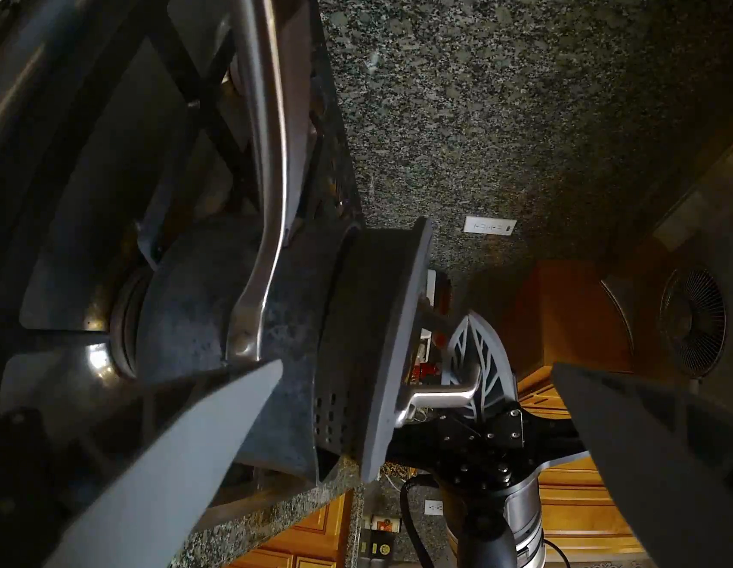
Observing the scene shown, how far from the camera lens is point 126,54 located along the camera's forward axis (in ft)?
0.57

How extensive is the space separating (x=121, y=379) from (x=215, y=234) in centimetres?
11.0

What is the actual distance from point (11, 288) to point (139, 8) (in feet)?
0.45

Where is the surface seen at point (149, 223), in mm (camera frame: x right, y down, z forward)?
(-115, -31, 220)

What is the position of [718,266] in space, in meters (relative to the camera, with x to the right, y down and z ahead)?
(0.590, -0.023, 0.602)

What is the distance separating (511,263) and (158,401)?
1096mm

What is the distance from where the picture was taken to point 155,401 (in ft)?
0.30

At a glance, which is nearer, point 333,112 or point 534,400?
point 333,112

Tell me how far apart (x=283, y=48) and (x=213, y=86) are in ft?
0.61

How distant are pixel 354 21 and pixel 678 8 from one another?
15.59 inches

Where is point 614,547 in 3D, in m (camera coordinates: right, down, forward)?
(1.040, 1.152, 1.580)

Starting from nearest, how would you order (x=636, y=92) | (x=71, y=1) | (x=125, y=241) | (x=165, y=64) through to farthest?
1. (x=71, y=1)
2. (x=165, y=64)
3. (x=125, y=241)
4. (x=636, y=92)

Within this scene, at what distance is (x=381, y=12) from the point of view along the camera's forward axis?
47.8cm

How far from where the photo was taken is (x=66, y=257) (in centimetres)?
19.1

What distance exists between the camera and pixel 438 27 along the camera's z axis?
484 mm

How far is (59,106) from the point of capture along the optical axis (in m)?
0.15

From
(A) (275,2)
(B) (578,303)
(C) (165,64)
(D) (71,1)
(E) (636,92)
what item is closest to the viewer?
(A) (275,2)

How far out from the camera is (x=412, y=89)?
1.926 feet

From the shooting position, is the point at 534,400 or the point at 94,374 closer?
the point at 94,374

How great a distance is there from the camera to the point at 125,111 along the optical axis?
20.3cm

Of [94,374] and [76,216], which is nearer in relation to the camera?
[76,216]

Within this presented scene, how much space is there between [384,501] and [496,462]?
6.530ft

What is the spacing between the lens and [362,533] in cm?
174.0
